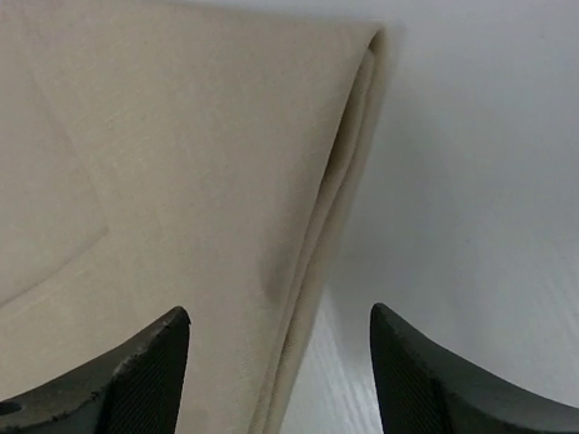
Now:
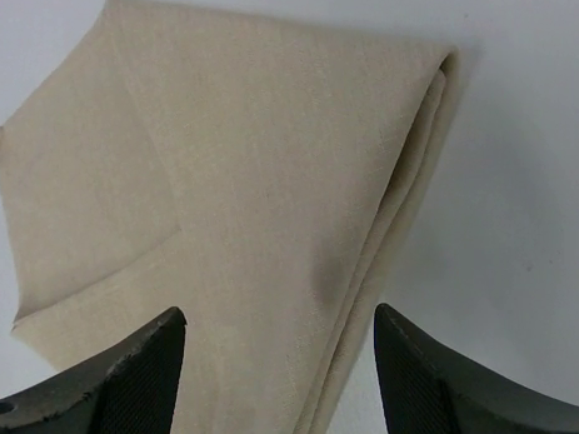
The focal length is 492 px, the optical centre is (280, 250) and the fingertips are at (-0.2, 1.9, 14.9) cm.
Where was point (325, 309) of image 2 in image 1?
[272, 299]
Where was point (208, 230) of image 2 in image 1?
[140, 229]
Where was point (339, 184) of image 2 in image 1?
[276, 169]
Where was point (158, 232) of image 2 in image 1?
[84, 235]
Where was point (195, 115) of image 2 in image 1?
[116, 108]
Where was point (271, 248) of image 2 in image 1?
[210, 241]
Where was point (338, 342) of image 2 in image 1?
[287, 332]
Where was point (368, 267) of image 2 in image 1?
[312, 251]
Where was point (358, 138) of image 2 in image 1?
[292, 121]
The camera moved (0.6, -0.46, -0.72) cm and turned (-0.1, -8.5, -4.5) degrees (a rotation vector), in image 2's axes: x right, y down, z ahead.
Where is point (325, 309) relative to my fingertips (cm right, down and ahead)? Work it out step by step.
Same point in image 1: (272, 299)
Lens distortion: small
With the camera's turn undone = (272, 299) rotated by (0.1, 8.5, 4.5) degrees = (341, 301)
Parallax in x = 341 − 325 = 16 px
Pixels from centre = 341 − 280 = 61 px
Depth = (focal length × move right − pixels from centre × move ahead) ÷ parallax = (492 × 0.6 − 61 × (-0.72)) ÷ 16 = (295.2 − (-43.92)) ÷ 16 = 339.12 ÷ 16 = 21.2 cm
Right of the camera = (x − centre x) × depth ÷ focal length = (325 − 280) × 21.2 ÷ 492 = 1.9 cm
Down from the camera = (y − centre y) × depth ÷ focal length = (309 − 250) × 21.2 ÷ 492 = 2.5 cm
From the fingertips = (right, down, depth) − fingertips = (1.9, 2.5, 21.2) − (-0.2, 1.9, 14.9) = (2.1, 0.6, 6.3) cm
Between the fingers? no
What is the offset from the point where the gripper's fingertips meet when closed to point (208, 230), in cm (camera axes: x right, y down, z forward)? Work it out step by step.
Same point in image 1: (140, 229)
Lens distortion: small
With the camera's turn undone = (140, 229) rotated by (0.1, 8.5, 4.5) degrees = (218, 221)
Parallax in x = 218 − 208 = 10 px
Pixels from centre = 218 − 280 = -62 px
Depth = (focal length × move right − pixels from centre × move ahead) ÷ parallax = (492 × 0.6 − (-62) × (-0.72)) ÷ 10 = (295.2 − 44.64) ÷ 10 = 250.56 ÷ 10 = 25.1 cm
Right of the camera = (x − centre x) × depth ÷ focal length = (208 − 280) × 25.1 ÷ 492 = -3.7 cm
Down from the camera = (y − centre y) × depth ÷ focal length = (230 − 250) × 25.1 ÷ 492 = -1.0 cm
From the fingertips = (right, down, depth) − fingertips = (-3.7, -1.0, 25.1) − (-0.2, 1.9, 14.9) = (-3.5, -2.9, 10.2) cm
Between the fingers? no
